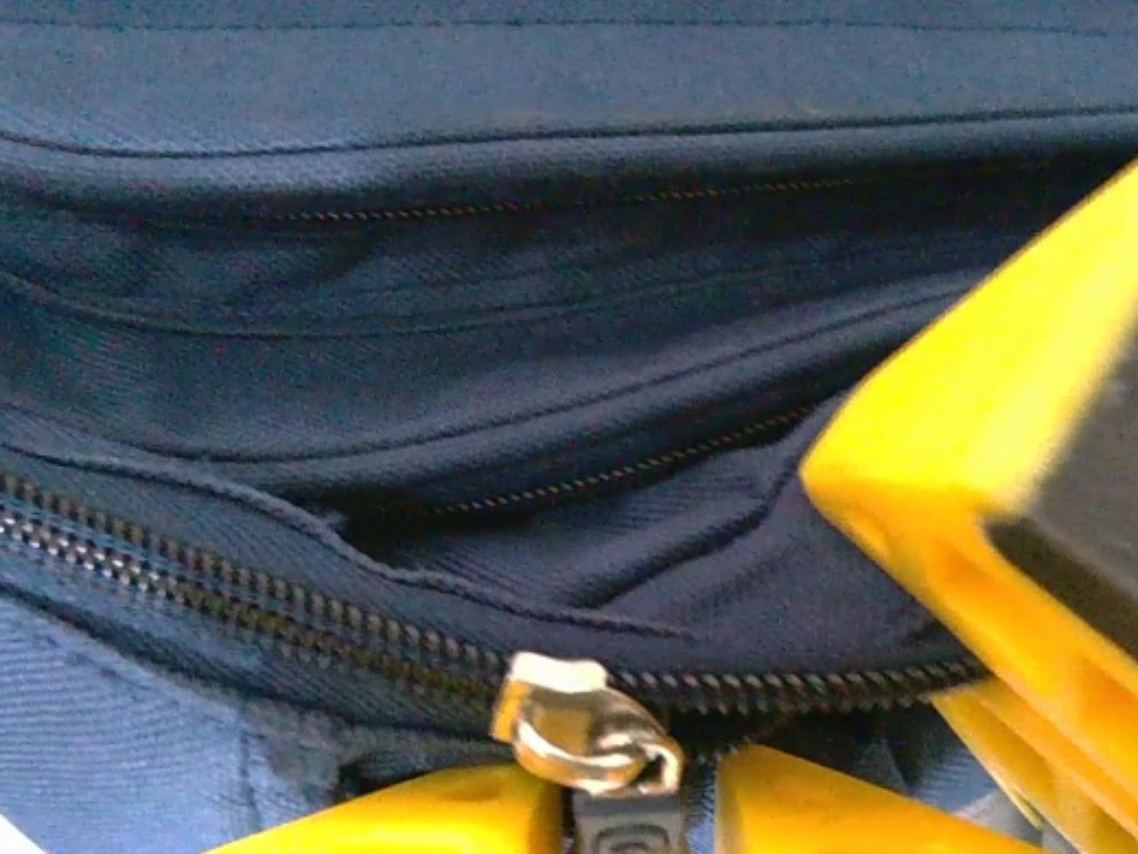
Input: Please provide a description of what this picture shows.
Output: The picture is a close-up of a dark blue fabric item with a partly open zipper and a shiny metal zipper pull, with yellow gripper parts at the bottom and right edges.
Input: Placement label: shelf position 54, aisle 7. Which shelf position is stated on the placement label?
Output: The label states shelf position 54.
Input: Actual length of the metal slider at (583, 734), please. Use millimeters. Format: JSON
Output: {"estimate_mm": 17}
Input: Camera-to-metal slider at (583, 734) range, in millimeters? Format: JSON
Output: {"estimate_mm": 71}
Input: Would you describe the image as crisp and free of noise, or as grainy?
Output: The image is grainy, with visible noise particularly in the darker areas.
